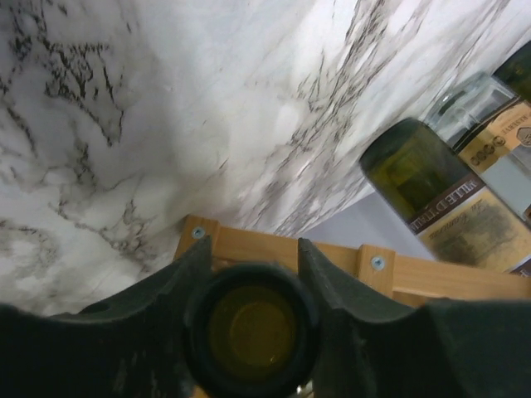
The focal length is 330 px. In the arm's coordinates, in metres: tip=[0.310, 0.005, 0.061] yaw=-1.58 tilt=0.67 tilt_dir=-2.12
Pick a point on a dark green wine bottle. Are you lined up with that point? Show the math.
Dark green wine bottle: at (515, 70)
Spot straight below the gripper: (202, 169)
Error right in the picture ≈ 0.333 m
Error up in the picture ≈ -0.116 m (as if seen from straight overhead; perspective puts the point's pixel above the landing spot)
Picture right, in the arm's axes = (cos(yaw), sin(yaw)) = (cos(-1.58), sin(-1.58)) = (-0.009, -1.000)
Picture up, in the arm's axes = (-sin(yaw), cos(yaw)) = (1.000, -0.009)
Move = error right · picture right + error up · picture up = 0.333 · (-0.009, -1.000) + (-0.116) · (1.000, -0.009) = (-0.119, -0.332) m
Goal = tip + move = (0.310, 0.005) + (-0.119, -0.332) = (0.191, -0.327) m
Length of the move = √((-0.119)² + (-0.332)²) = 0.353 m
Lined up (within 0.02 m)? 0.353 ≥ 0.02, so no
